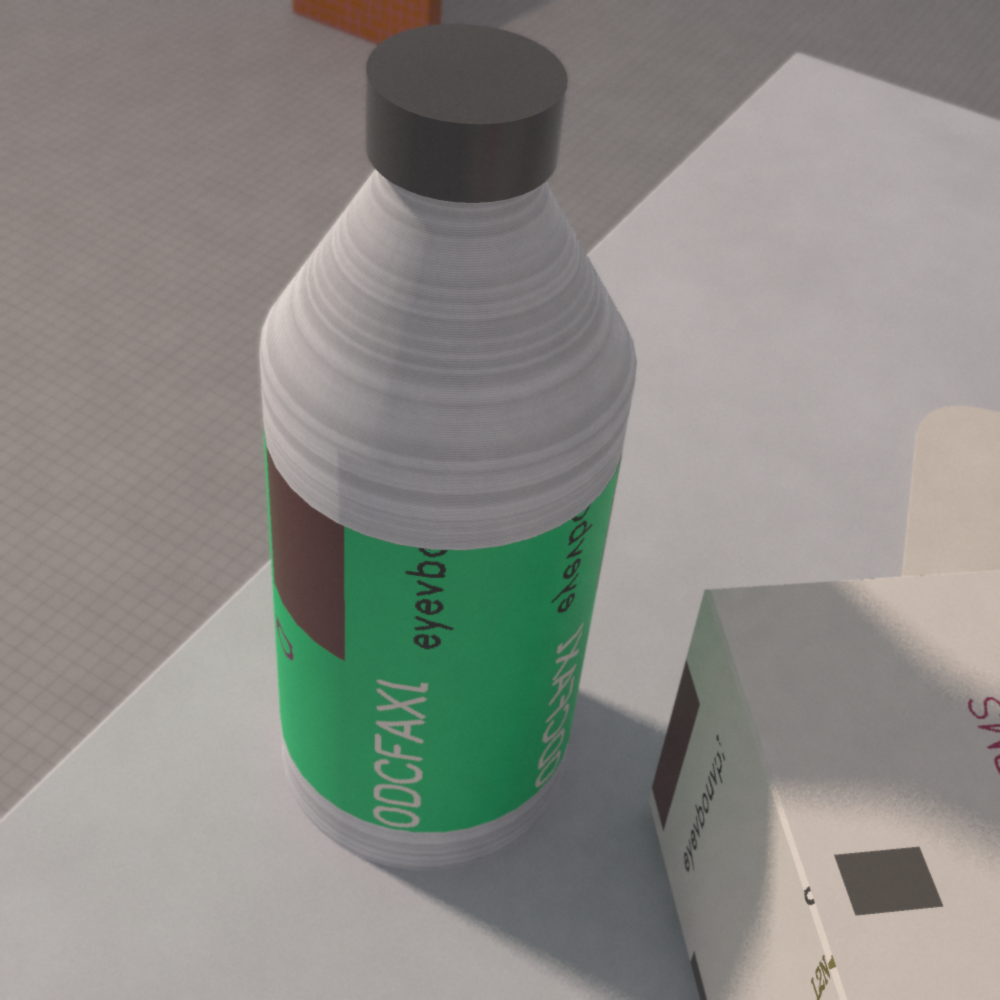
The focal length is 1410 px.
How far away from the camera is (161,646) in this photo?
1395 mm

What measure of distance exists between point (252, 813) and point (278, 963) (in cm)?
3.6

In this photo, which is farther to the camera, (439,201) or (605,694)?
(605,694)

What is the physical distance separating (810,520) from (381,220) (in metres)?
0.210

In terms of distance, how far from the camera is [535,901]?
304 mm

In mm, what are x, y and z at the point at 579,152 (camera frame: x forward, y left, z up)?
(2107, -118, 518)

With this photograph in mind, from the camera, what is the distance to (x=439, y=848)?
30.1 cm

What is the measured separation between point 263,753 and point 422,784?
0.057m

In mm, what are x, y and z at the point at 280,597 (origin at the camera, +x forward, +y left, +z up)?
(272, 42, -19)

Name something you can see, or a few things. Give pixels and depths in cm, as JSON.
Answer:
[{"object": "bottle", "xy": [441, 462], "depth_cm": 22.3}]

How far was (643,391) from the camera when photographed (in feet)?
1.400

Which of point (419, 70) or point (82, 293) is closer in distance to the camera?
point (419, 70)

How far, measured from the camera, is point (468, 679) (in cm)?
26.1

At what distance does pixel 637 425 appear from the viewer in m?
0.416

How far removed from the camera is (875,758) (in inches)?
9.62

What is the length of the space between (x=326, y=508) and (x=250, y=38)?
2.205 metres

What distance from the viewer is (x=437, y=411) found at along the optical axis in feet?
0.723

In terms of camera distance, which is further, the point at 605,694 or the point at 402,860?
the point at 605,694
